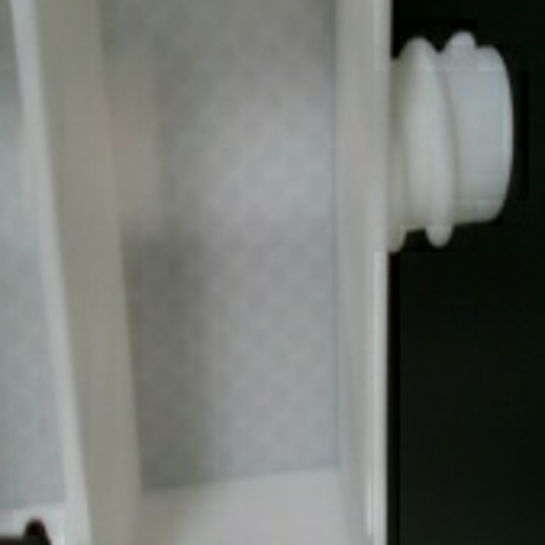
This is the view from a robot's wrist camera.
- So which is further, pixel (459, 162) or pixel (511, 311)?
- Pixel (511, 311)
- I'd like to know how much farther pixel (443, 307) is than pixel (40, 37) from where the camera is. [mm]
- About 52mm
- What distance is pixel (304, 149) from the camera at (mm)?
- About 136mm
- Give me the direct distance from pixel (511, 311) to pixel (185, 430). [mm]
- About 95mm
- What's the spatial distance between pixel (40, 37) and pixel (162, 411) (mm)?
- About 72mm
